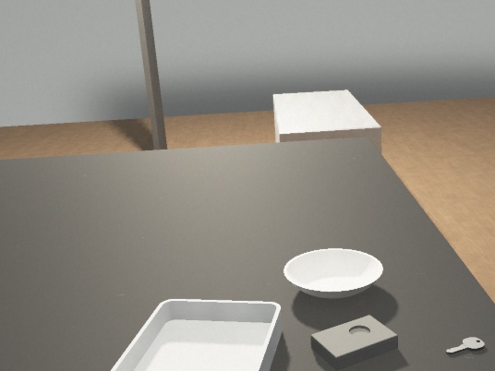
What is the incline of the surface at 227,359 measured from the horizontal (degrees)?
~0°
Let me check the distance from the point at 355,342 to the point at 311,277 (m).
~0.16 m
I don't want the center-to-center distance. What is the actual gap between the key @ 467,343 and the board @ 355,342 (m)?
~0.04 m
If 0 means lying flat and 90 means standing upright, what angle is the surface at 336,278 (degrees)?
~0°
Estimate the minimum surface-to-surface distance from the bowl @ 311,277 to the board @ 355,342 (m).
~0.04 m
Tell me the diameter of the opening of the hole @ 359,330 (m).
~0.02 m
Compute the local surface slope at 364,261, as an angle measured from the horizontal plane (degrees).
~51°
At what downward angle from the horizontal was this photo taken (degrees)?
~17°
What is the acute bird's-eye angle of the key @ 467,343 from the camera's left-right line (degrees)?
~19°
